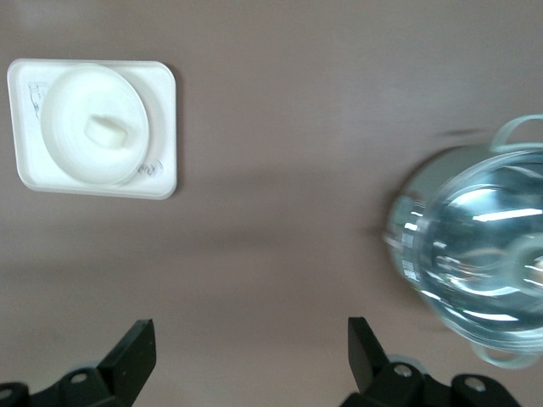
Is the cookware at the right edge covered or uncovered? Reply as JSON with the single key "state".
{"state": "covered"}
In terms of distance to the camera, which is greater: point x=28, y=288 or point x=520, y=327?
Point x=28, y=288 is deeper.
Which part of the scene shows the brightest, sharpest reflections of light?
The clear glassware on the right shows them.
Let me know the depth of point x=482, y=250.
Point x=482, y=250 sits about 40.6 cm away.
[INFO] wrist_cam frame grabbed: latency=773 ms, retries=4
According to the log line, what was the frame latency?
The latency was 773 ms.
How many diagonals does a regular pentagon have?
Five diagonals
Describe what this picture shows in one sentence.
A robot gripper's two black fingers reach in over a smooth brownish-grey surface holding a white rounded-corner tray with a round white knobbed piece on it, and a transparent glass pot with a lid and handles.
